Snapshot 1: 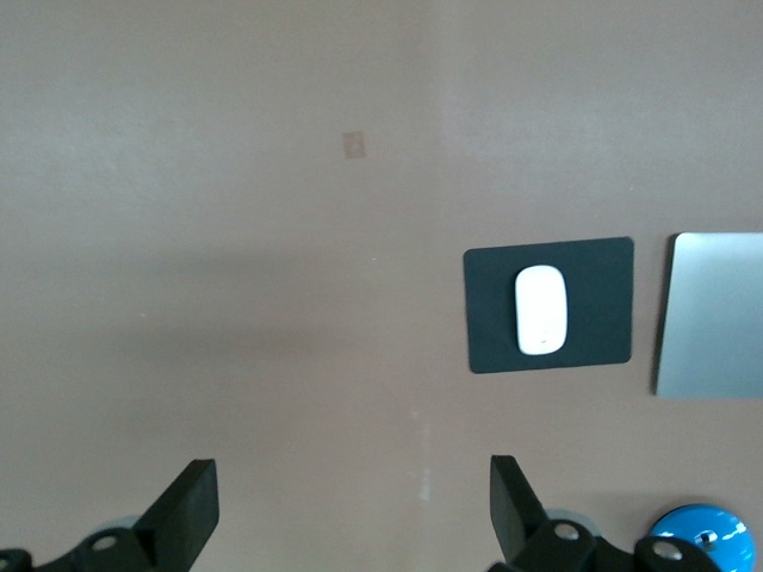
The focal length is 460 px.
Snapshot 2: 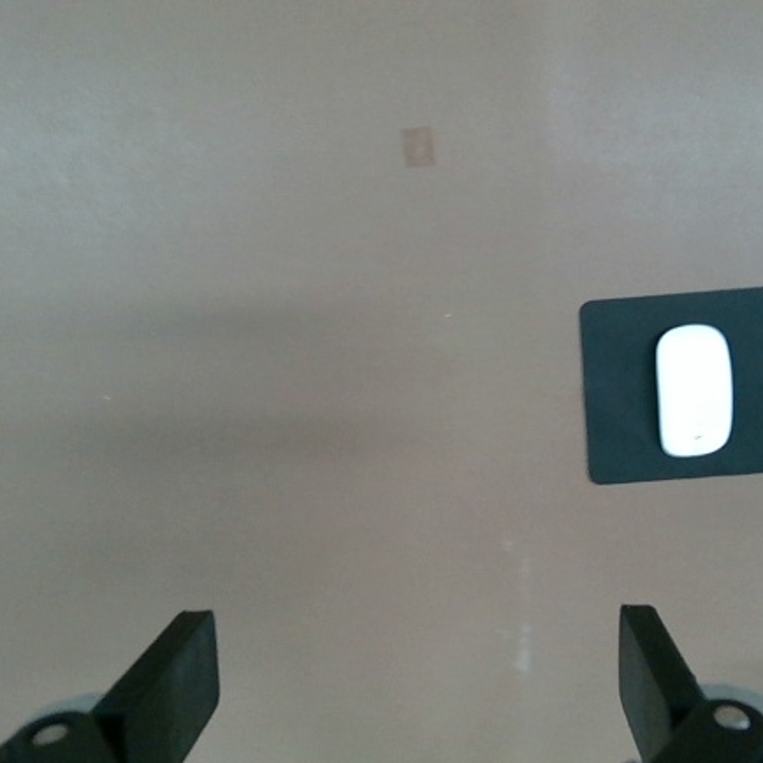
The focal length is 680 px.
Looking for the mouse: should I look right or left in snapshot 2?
right
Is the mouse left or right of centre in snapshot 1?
right
